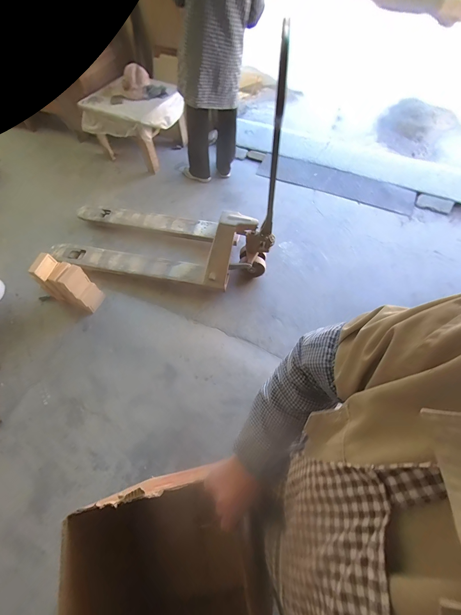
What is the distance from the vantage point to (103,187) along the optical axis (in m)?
1.942

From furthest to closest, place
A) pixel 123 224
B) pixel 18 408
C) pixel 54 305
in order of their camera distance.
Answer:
1. pixel 123 224
2. pixel 54 305
3. pixel 18 408

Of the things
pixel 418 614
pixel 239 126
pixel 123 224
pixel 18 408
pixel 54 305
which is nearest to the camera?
pixel 418 614

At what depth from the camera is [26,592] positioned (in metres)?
1.000

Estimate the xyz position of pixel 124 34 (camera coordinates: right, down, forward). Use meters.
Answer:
(-0.732, -1.882, 1.834)

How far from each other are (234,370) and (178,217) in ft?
3.510

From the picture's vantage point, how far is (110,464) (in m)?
1.194

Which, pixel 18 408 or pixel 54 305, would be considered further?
pixel 54 305

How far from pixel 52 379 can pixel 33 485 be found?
46.7 cm

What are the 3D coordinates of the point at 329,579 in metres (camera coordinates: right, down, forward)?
(0.076, 0.207, 0.202)

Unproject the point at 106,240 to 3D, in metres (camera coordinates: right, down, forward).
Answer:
(-0.844, -0.458, 1.809)

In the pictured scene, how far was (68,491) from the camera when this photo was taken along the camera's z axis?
1.150 metres

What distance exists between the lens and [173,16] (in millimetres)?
1655

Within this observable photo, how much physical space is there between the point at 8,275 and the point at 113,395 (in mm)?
1081

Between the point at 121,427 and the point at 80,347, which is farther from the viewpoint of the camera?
the point at 80,347

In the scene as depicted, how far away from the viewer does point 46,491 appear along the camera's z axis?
3.785ft

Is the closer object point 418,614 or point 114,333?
point 418,614

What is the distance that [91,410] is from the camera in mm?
1306

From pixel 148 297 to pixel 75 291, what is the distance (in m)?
0.387

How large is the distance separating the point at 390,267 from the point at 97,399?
187.4cm

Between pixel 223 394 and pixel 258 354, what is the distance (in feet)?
0.946

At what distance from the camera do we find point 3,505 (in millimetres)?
1110

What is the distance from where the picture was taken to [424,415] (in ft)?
0.551
